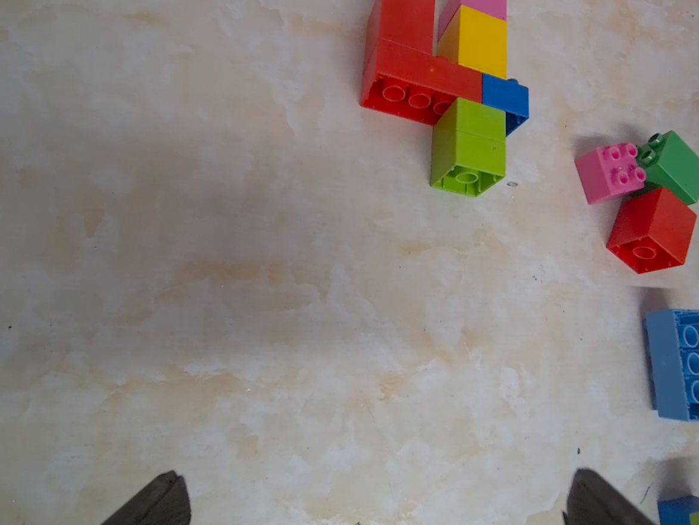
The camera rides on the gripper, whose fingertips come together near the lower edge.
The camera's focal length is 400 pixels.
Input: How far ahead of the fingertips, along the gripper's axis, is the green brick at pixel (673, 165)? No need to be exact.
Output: 0.20 meters
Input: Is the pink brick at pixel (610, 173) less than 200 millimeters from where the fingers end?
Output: no
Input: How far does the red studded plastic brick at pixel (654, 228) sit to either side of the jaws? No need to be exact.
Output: 0.18 meters right
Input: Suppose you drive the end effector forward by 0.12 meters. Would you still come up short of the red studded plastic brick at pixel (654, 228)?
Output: yes
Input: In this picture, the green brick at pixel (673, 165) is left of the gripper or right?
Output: right
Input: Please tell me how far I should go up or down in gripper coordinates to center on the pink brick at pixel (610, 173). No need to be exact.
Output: 0.02 meters up
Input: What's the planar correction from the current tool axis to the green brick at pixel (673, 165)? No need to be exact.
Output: 0.20 meters right, 0.03 meters up
